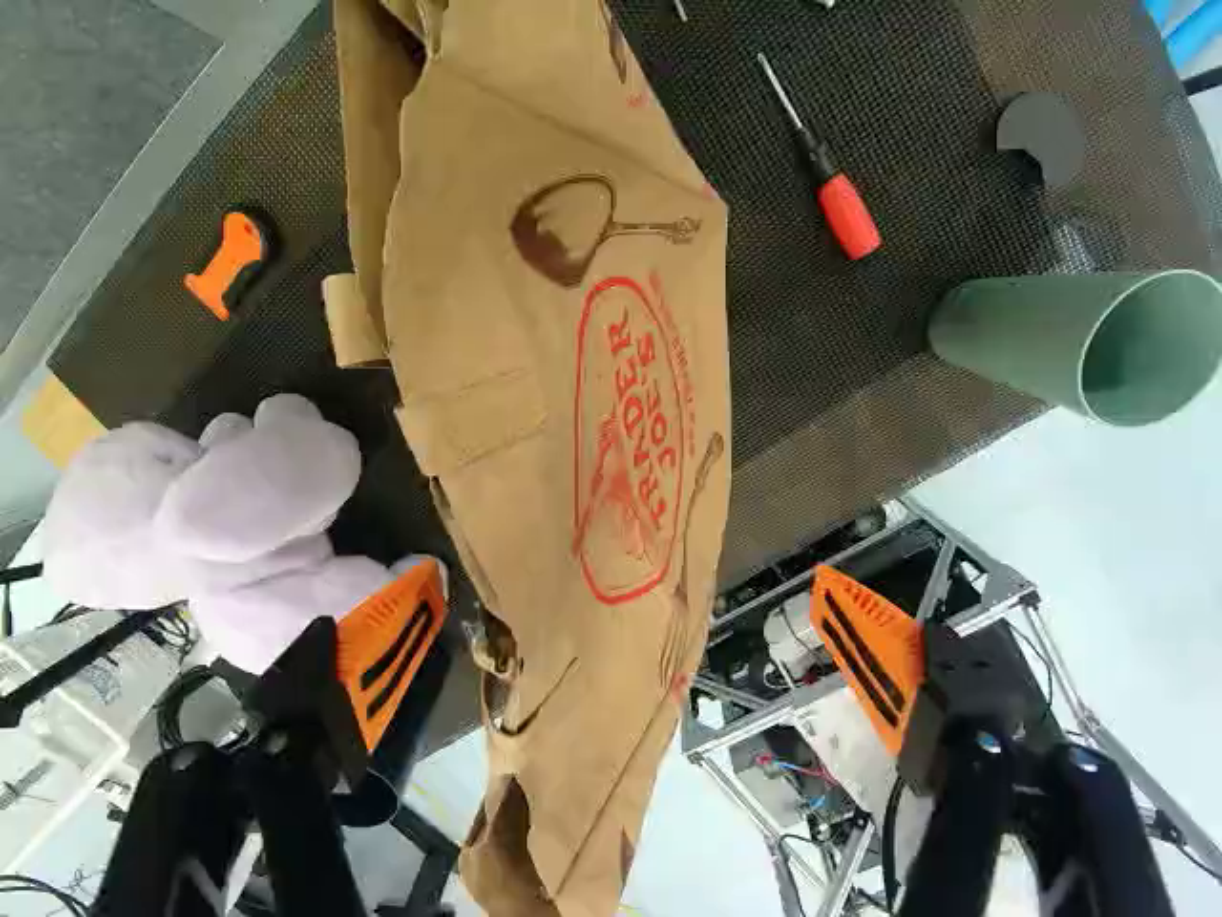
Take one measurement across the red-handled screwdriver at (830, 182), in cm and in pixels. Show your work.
Actual size ~ 14.7 cm
Edge pixels: (782, 85), (867, 254)
Size in pixels = sqrt((867 - 782)**2 + (254 - 85)**2) = 189 px
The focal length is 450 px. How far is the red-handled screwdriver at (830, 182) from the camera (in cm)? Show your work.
Depth = focal length * actual size / size in pixels = 450 * 14.7 / 189 = 35.0 cm
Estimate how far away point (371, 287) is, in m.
0.11
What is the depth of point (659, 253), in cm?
26.7
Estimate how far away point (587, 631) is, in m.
0.22
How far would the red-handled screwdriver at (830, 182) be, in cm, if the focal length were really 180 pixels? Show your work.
Depth = focal length * actual size / size in pixels = 180 * 14.7 / 189 = 14.0 cm
